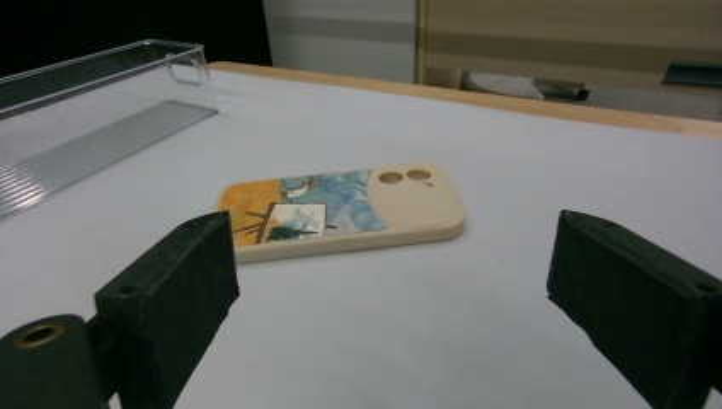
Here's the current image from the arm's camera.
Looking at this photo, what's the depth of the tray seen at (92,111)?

32.5 centimeters

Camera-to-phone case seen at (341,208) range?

24.6 centimeters

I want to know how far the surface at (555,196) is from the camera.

26.1 centimeters

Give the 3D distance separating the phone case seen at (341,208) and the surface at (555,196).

15.2 centimeters

